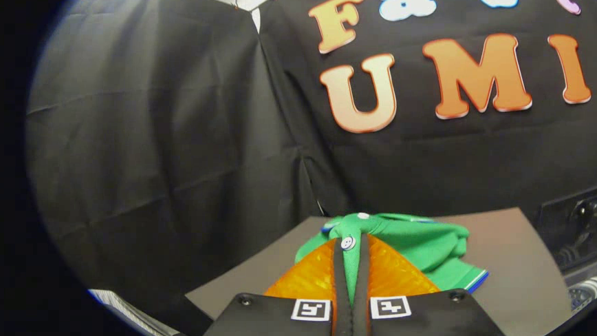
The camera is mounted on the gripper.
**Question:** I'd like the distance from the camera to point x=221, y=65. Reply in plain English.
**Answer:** Looks like 0.763 metres.

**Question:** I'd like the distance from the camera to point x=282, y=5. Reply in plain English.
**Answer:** Looks like 0.848 metres.

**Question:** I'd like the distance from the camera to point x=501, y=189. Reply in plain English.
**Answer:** Looks like 0.535 metres.

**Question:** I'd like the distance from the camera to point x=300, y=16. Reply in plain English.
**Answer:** Looks like 0.811 metres.

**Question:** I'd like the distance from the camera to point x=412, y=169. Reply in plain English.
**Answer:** Looks like 0.740 metres.

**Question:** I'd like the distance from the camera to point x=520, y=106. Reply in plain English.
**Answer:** Looks like 0.414 metres.

